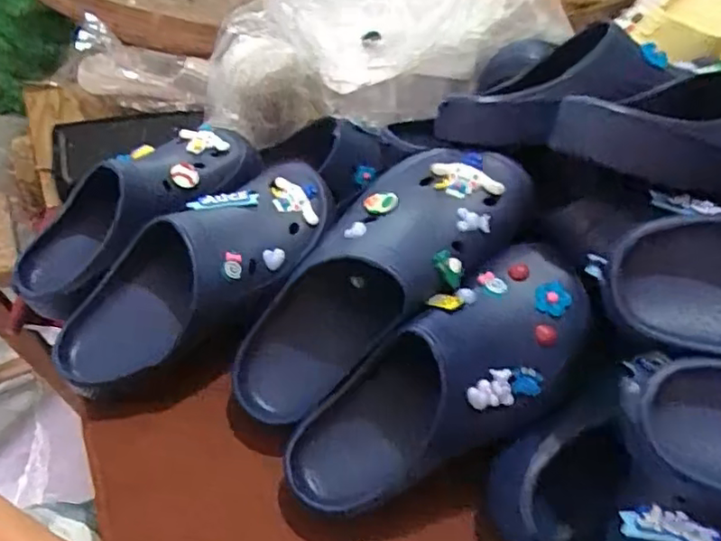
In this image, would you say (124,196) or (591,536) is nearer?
(591,536)

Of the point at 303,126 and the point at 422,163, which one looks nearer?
the point at 422,163

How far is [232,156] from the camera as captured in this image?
602mm

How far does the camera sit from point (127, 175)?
57.5 cm

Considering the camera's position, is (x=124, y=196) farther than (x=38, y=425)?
No

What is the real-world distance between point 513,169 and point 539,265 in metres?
0.083

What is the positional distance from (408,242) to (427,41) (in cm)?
27.2

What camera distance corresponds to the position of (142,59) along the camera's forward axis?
0.741 metres

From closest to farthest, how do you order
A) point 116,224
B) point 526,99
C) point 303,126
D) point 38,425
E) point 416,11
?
1. point 526,99
2. point 116,224
3. point 416,11
4. point 303,126
5. point 38,425

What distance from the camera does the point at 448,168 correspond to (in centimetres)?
52.5

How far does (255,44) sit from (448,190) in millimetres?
297

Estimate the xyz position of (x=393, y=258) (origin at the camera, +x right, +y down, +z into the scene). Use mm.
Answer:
(24, -9, 465)

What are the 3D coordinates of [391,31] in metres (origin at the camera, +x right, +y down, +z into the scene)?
(0.031, -0.255, 0.650)

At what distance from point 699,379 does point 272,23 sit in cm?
54.1

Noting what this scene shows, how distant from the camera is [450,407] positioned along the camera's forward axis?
1.466ft

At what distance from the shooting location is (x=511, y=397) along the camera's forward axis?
457mm

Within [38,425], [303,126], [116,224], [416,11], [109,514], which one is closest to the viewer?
[109,514]

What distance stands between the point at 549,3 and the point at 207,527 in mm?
626

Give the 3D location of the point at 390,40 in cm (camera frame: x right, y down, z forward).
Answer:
(3.0, -24.5, 64.8)

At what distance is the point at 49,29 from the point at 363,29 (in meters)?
1.372

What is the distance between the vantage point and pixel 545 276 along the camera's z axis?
494 millimetres

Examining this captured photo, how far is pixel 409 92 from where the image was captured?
0.677m

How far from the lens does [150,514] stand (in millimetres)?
482
